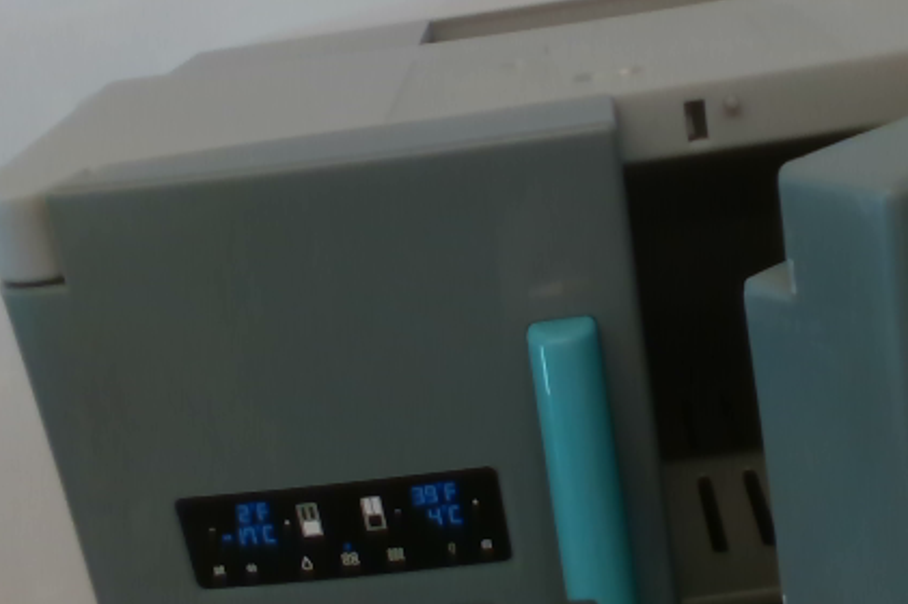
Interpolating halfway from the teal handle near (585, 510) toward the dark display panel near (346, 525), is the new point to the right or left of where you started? Left.
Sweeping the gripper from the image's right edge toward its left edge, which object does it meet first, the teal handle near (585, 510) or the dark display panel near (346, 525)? The teal handle.
